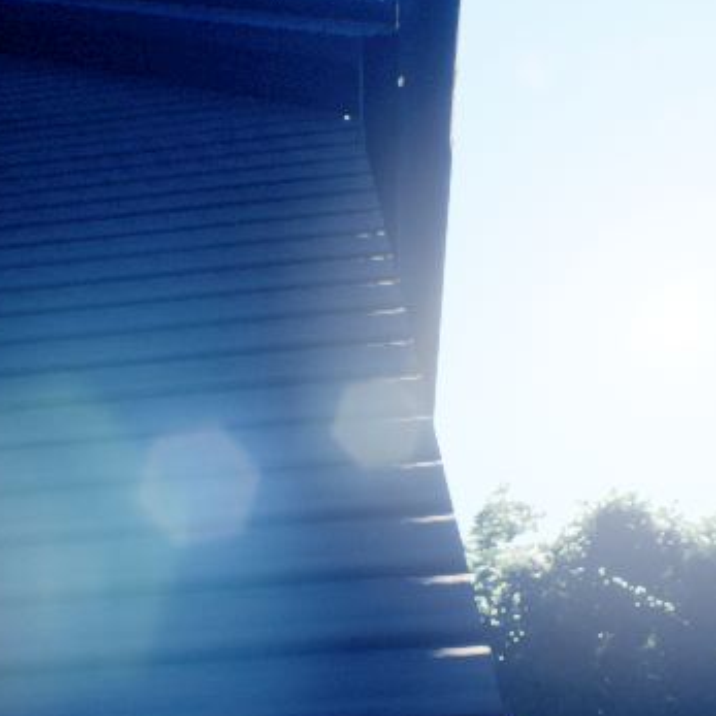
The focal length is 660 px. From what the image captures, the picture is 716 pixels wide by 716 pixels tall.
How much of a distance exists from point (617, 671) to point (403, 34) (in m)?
32.5

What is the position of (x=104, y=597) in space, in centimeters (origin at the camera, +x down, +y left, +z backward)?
(53, 56, -136)

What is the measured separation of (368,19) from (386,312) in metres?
1.70

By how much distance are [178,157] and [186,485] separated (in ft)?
6.88

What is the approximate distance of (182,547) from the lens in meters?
1.46

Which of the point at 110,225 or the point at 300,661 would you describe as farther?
the point at 110,225

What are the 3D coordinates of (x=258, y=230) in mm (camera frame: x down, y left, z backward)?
(-479, 396, -2642)

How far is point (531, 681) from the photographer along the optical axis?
3066cm

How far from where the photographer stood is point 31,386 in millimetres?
1944

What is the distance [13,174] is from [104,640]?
2673 millimetres

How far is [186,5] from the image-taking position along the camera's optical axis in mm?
3734

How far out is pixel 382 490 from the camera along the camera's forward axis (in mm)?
1590

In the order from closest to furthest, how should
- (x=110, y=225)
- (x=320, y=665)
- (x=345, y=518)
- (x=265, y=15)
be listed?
1. (x=320, y=665)
2. (x=345, y=518)
3. (x=110, y=225)
4. (x=265, y=15)

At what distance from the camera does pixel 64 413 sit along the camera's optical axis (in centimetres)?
184

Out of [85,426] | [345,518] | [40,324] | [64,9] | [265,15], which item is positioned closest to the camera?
[345,518]

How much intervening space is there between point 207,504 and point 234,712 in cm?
53

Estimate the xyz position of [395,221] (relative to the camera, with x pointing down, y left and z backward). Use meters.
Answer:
(-0.67, -0.17, -3.58)

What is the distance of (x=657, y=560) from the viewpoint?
3118 centimetres

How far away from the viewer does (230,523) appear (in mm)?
1517

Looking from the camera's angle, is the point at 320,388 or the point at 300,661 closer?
the point at 300,661

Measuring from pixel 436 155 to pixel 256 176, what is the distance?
0.91 metres

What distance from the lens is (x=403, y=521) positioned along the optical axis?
1514 millimetres

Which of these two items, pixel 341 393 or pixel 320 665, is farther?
pixel 341 393
